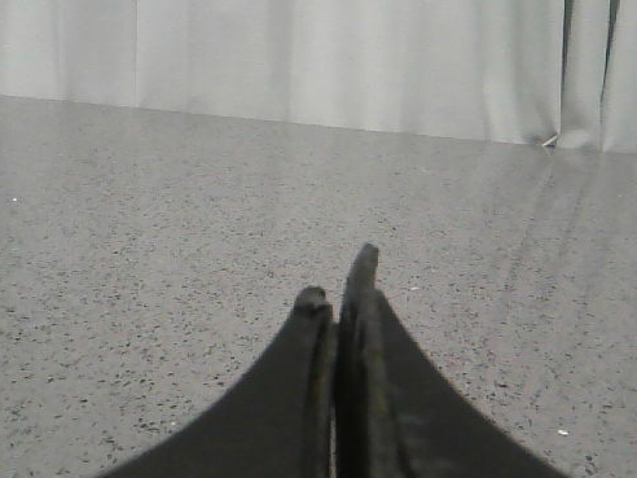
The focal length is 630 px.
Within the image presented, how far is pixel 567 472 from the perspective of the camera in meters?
0.251

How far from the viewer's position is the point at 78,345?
304 millimetres

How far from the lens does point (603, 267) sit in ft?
1.445

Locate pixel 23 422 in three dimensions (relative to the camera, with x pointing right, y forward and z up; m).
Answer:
(-0.111, 0.254, -0.069)

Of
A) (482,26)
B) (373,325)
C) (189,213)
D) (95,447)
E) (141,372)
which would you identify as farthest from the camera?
(482,26)

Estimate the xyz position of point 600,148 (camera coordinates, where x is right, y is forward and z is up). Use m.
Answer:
(0.360, 0.794, 0.116)

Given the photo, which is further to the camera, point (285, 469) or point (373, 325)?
point (373, 325)

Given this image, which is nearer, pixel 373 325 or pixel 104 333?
pixel 373 325

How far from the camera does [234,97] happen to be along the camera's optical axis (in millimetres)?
772

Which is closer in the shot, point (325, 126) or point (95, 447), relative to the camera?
point (95, 447)

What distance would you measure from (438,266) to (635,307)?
121 mm

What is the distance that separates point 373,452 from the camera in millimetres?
75

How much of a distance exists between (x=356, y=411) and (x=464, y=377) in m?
0.226

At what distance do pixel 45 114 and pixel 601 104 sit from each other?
65.7cm

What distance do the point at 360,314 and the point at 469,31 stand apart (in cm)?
70.2

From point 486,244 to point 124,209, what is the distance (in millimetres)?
265

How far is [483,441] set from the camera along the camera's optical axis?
7.3 centimetres

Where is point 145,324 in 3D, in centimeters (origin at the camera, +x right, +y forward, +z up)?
(-8.6, 32.5, -4.2)

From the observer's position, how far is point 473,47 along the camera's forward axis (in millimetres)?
743

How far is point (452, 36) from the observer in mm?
738

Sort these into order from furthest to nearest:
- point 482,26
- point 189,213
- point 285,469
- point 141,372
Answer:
point 482,26 → point 189,213 → point 141,372 → point 285,469

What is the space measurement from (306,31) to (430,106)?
0.586ft

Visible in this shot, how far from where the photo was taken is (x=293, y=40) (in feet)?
2.438
